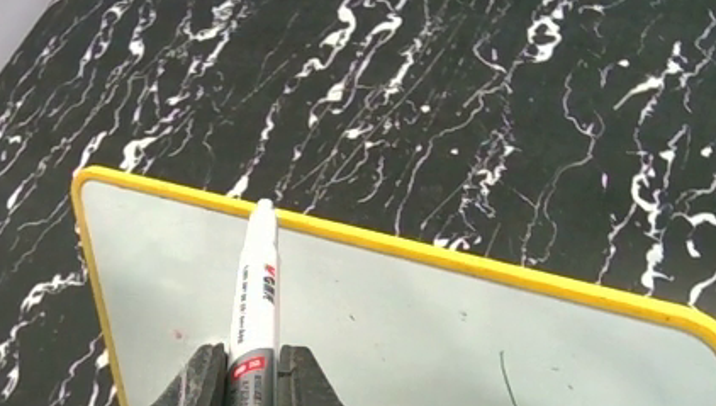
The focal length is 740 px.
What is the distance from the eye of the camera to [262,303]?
158 millimetres

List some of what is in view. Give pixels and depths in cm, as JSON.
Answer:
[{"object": "grey-and-white marker", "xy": [255, 306], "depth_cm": 15.6}, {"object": "thin dark stroke", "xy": [514, 405], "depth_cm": 26.7}]

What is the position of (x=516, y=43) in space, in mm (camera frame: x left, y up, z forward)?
(-114, 115, 566)

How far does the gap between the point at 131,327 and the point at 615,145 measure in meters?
0.32

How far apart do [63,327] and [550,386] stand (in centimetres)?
42.5

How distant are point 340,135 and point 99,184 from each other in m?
0.26

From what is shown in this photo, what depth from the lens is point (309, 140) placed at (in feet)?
1.90

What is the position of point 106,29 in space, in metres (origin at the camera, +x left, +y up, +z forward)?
(0.263, 0.179, 0.761)

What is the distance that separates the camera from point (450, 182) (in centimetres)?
51.5

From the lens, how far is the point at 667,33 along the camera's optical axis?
0.53 metres

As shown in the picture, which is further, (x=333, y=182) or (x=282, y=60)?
(x=282, y=60)

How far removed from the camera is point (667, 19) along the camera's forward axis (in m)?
0.53

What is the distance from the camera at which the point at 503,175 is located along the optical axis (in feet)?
1.65

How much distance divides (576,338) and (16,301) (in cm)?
49.8

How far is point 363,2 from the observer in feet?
2.13

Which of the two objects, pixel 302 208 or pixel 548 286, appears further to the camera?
pixel 302 208

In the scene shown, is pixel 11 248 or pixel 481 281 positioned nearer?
pixel 481 281

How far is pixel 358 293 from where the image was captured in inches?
11.01
